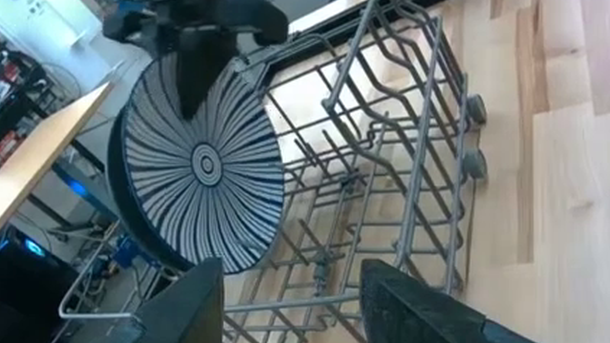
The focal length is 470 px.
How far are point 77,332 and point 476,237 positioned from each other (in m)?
2.36

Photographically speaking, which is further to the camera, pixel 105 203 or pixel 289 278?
pixel 105 203

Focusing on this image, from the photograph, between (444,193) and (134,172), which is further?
(444,193)

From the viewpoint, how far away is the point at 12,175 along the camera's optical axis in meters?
1.92

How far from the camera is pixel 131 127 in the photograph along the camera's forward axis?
1.200 ft

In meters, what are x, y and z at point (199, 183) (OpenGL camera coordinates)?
(-0.098, -0.011, -0.423)

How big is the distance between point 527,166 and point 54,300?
2.51 m

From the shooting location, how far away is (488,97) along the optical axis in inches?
19.09

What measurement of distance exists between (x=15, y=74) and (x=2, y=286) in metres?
1.22

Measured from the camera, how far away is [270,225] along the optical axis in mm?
476

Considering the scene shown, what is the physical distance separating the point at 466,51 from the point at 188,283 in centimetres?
53.6

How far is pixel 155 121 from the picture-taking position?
387 millimetres

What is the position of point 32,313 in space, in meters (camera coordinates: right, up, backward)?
(-1.389, -0.723, -2.194)

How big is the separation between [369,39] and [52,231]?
2.93 metres

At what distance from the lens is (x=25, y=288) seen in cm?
218.8

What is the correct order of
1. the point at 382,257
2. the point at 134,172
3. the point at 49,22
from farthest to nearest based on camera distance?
the point at 49,22
the point at 382,257
the point at 134,172

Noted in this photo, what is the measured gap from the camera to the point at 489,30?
56.0 cm

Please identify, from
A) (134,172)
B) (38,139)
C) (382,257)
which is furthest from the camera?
(38,139)

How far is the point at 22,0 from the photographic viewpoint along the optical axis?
4646 mm

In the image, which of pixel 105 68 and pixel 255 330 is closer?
pixel 255 330

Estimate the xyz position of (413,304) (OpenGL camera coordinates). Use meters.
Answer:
(0.018, -0.023, -0.081)

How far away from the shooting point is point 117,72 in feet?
17.09

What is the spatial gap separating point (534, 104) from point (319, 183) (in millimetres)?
216
